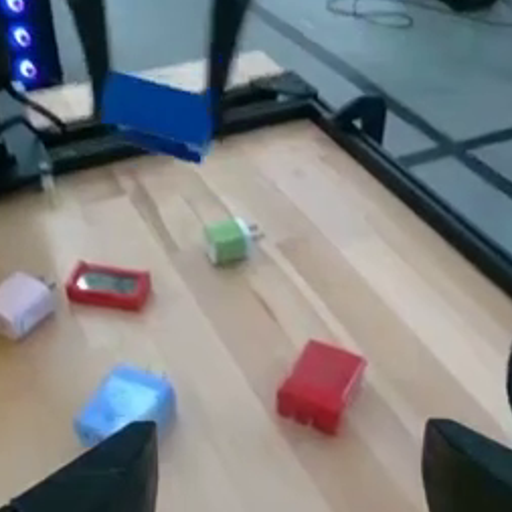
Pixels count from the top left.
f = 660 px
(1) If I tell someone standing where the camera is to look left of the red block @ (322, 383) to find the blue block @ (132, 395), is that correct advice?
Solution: yes
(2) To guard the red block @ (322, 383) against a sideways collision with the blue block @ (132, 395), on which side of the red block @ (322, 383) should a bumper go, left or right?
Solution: left
